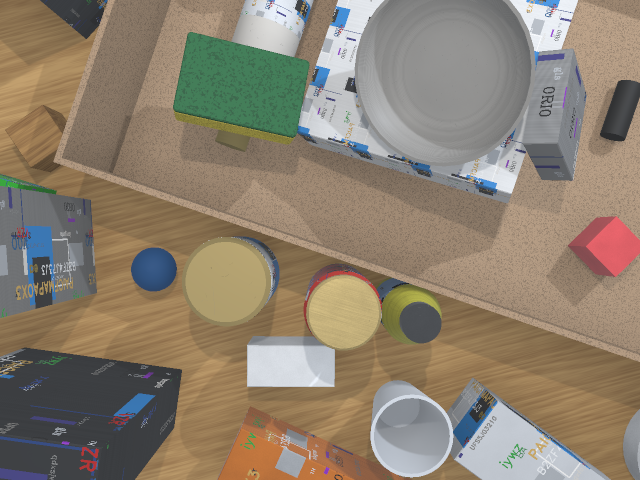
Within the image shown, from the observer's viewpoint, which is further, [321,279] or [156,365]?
[156,365]

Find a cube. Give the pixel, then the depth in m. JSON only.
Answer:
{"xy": [39, 137], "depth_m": 0.552}

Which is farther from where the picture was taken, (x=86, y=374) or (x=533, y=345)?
(x=533, y=345)

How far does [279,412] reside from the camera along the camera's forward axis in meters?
0.597

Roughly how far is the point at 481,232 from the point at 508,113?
162mm

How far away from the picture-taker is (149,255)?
1.829 feet

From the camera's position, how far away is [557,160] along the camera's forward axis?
0.481 metres

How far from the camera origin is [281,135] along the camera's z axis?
0.509m

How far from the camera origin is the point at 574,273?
592mm

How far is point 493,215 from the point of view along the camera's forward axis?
592mm

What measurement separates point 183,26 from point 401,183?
26.8 cm

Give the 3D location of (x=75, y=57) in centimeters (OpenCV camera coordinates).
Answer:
(-24.5, -18.3, 59.4)

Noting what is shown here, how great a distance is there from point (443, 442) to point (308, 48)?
39.3 cm

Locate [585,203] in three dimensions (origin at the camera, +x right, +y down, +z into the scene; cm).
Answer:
(26.5, -3.6, 59.2)

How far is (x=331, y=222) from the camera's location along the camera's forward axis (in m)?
0.592

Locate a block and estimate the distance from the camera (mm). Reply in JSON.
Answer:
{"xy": [606, 246], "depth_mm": 552}

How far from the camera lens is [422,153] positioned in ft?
1.628

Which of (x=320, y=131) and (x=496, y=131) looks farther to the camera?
(x=320, y=131)

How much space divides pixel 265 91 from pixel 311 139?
0.235ft
